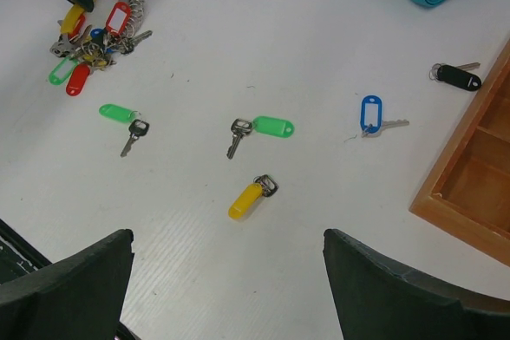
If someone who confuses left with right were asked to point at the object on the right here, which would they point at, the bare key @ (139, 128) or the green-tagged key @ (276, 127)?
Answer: the bare key
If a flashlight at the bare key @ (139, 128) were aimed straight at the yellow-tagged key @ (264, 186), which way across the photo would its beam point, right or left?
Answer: right
